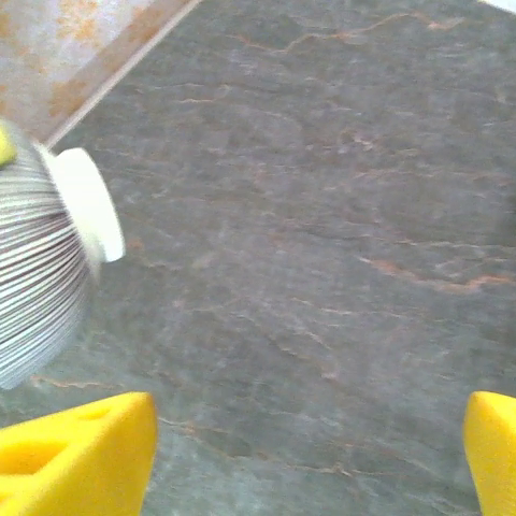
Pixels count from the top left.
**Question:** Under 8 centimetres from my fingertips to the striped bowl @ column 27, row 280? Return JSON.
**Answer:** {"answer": false}

